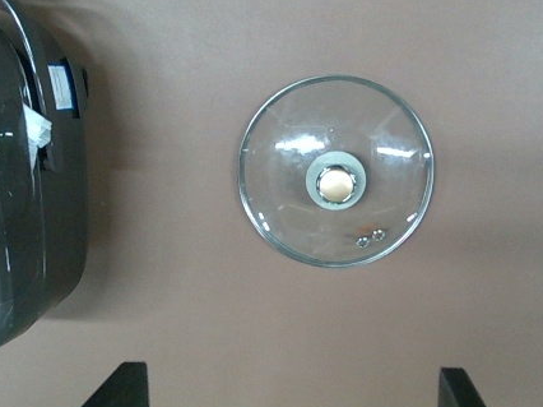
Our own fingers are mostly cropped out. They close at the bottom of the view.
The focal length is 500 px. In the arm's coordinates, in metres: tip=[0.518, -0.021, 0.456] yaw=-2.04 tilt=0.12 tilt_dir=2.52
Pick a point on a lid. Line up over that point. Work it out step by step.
Lid: pixel (337, 160)
Where the gripper would land: (322, 187)
Gap right in the image ≈ 0.018 m
Gap up in the image ≈ 0.028 m
Image right, in the arm's axes = (cos(yaw), sin(yaw)) = (cos(-2.04), sin(-2.04)) = (-0.452, -0.892)
Image up, in the arm's axes = (-sin(yaw), cos(yaw)) = (0.892, -0.452)
Move = gap right × image right + gap up × image up = 0.018 × (-0.452, -0.892) + 0.028 × (0.892, -0.452) = (0.017, -0.029) m
Goal = tip + move = (0.518, -0.021) + (0.017, -0.029) = (0.535, -0.050) m
Length of the move = √(0.017² + (-0.029)²) = 0.034 m
Lined up before moving (within 0.02 m)? 0.034 ≥ 0.02, so no
